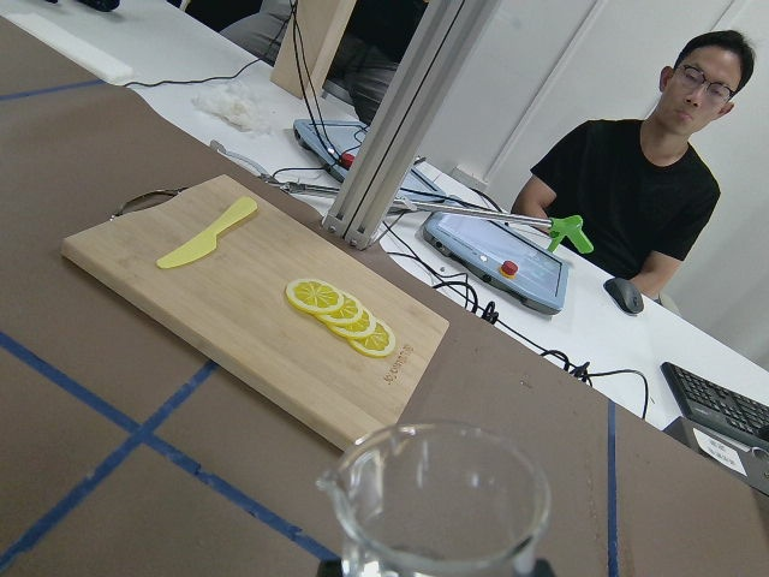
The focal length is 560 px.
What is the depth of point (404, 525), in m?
0.154
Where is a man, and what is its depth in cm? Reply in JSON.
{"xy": [633, 177], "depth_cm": 155.2}
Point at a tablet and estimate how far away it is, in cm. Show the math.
Position in the image: (478, 243)
Opposite edges: (431, 215), (563, 294)
Size in pixels = sqrt((563 - 431)**2 + (294 - 215)**2) = 154 px
Physical size ~ 29.7 cm
Depth = focal length * physical size / size in pixels = 560 * 29.7 / 154 = 108.0 cm
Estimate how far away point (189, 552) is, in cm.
35.4
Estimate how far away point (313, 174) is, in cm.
104.0
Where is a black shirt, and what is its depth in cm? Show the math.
Position in the image: (639, 207)
Opposite edges: (575, 129), (685, 255)
Size in pixels = sqrt((685 - 575)**2 + (255 - 129)**2) = 167 px
Physical size ~ 47.2 cm
Depth = focal length * physical size / size in pixels = 560 * 47.2 / 167 = 158.3 cm
